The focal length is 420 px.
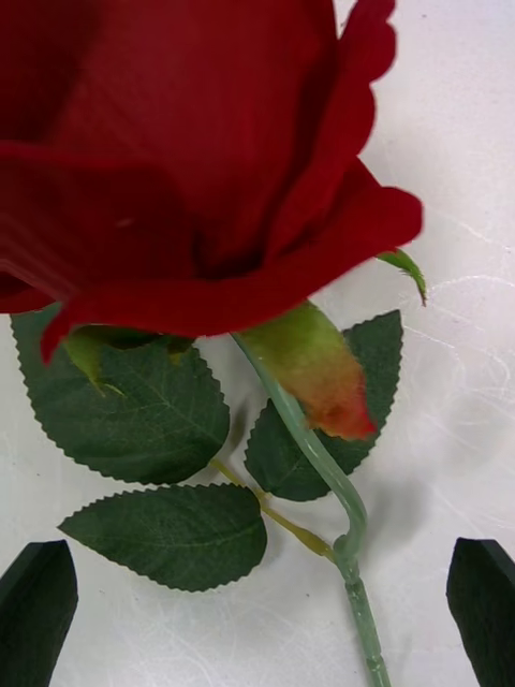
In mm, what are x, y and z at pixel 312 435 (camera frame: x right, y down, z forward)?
(16, 23, 108)

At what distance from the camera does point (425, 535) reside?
0.120 meters

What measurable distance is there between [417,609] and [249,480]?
0.064m

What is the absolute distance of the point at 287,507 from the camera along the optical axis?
0.403 feet

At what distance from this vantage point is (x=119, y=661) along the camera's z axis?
0.471ft

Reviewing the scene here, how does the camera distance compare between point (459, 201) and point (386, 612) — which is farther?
point (386, 612)

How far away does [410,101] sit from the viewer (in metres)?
0.096

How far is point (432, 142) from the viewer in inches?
3.83

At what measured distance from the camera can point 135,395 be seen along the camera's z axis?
0.362 ft

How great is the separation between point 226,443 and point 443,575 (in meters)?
0.074

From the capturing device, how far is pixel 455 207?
100 mm

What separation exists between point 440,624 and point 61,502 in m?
0.122

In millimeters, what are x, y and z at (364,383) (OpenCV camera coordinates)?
(29, 10, 107)

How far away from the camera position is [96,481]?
0.129 m

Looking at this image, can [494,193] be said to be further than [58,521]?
No

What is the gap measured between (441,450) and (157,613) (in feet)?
0.342

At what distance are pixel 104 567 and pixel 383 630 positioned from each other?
9.0 cm

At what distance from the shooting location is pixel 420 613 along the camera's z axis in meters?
0.125

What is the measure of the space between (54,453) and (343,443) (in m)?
0.087

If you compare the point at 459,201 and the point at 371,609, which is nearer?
the point at 459,201

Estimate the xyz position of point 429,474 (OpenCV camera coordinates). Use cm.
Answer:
(4.9, 3.6, 11.5)
